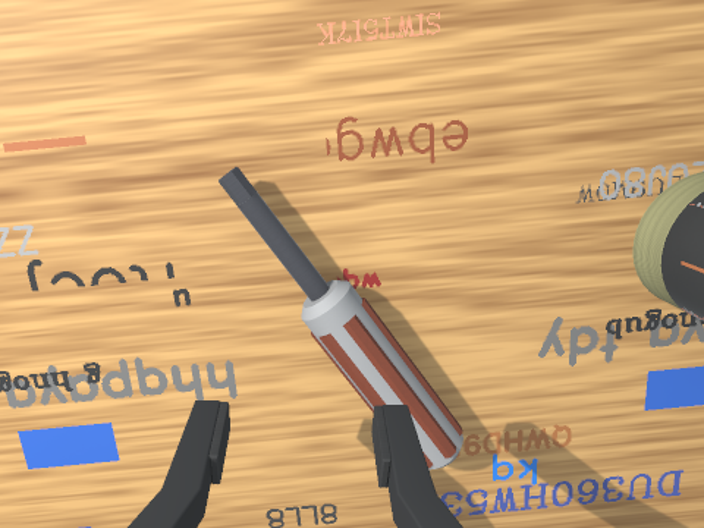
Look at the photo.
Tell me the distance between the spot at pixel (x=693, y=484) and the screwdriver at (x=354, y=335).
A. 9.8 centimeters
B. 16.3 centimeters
B
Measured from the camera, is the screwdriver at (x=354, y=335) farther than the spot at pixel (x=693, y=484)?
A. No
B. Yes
A
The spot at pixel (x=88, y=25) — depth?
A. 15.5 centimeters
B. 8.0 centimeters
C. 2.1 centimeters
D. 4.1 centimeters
A
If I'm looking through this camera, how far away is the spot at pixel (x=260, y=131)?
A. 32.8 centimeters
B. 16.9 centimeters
B
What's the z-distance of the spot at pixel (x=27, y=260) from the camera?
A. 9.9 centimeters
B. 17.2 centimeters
B
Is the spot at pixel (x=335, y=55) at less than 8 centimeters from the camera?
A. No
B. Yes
A
